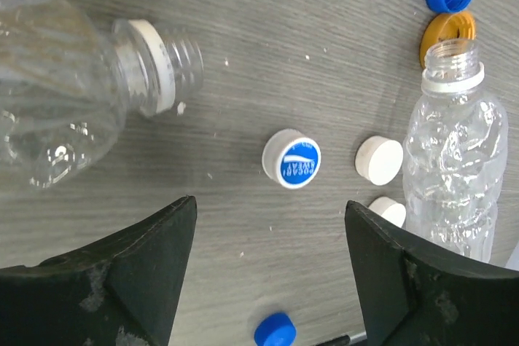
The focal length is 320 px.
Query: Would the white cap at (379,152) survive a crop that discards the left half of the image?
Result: Yes
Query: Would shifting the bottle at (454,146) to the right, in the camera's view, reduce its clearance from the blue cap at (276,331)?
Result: No
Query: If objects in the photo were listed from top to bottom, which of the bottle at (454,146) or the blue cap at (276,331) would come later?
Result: The blue cap
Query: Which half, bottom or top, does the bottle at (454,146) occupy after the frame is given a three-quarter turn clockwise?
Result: Top
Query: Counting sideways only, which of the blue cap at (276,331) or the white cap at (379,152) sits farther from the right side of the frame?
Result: The blue cap
